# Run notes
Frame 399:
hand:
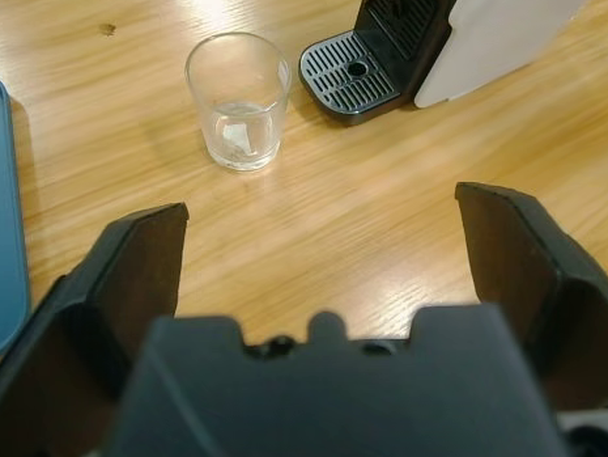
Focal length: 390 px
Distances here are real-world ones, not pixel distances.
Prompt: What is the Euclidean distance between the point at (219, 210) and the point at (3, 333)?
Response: 169 millimeters

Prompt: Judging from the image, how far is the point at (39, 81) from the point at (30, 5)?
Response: 89 millimeters

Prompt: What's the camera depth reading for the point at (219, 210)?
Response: 322 millimeters

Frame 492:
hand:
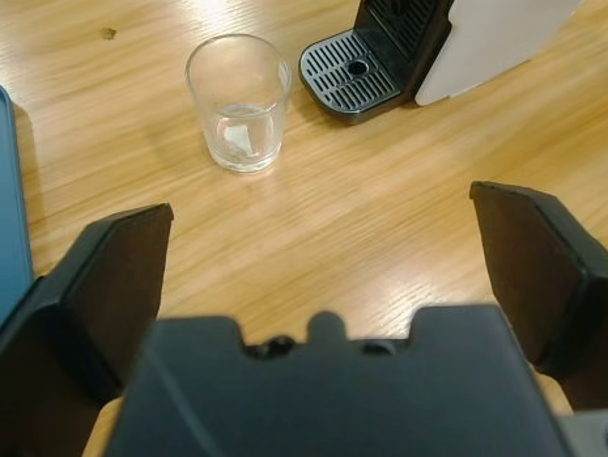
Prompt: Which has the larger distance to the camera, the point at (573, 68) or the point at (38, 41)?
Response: The point at (573, 68)

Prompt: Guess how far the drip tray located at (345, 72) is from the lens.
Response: 359 millimeters

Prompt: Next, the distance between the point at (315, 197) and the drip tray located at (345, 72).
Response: 121 millimeters

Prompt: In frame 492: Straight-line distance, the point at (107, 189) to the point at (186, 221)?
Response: 68 millimeters

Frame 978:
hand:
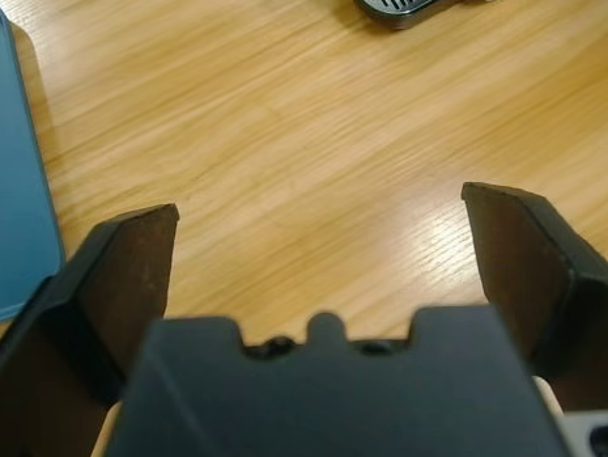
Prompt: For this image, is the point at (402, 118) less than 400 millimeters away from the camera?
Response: Yes

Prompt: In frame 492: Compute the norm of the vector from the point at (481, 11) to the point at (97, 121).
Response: 320 millimeters

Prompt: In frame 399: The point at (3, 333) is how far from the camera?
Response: 268 millimeters

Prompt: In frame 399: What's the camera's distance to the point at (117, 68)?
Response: 356 millimeters

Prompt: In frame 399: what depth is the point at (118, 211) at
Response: 311 millimeters

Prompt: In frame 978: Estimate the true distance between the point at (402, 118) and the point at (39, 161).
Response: 260 millimeters

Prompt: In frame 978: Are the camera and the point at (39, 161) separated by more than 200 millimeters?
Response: Yes

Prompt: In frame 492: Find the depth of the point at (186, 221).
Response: 316 millimeters

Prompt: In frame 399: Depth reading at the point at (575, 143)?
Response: 401 millimeters

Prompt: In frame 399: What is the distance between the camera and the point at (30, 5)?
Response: 367 millimeters

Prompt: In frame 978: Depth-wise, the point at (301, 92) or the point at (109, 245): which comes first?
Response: The point at (109, 245)

